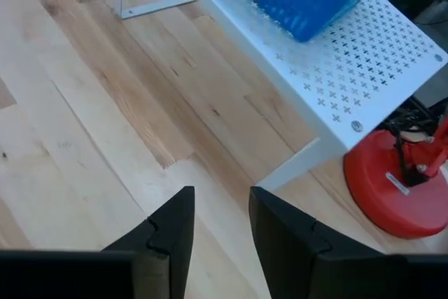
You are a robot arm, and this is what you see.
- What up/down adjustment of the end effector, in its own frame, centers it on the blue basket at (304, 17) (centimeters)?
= up: 8.0
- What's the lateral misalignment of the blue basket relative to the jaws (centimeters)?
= right: 7.4
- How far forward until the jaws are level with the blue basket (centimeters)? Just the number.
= 13.9
